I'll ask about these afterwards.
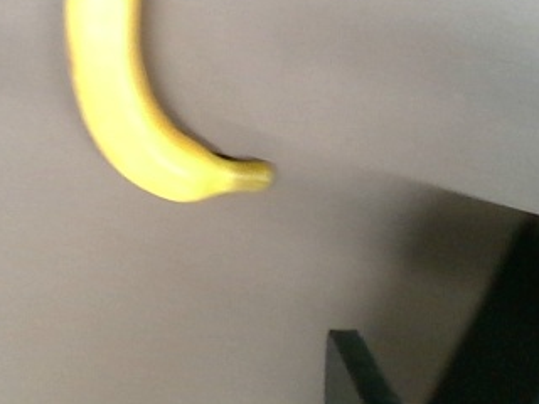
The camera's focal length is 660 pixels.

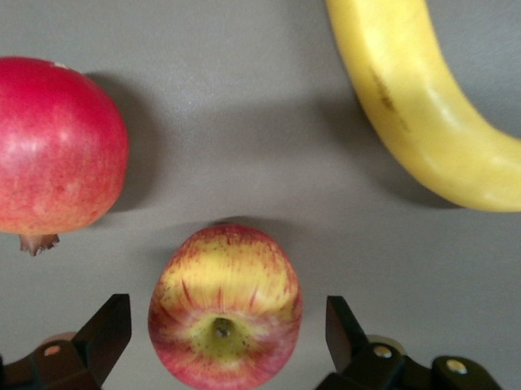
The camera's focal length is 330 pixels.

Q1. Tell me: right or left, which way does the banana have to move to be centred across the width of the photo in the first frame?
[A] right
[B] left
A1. [A] right

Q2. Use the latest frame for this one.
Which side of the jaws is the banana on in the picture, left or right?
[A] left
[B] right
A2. [B] right

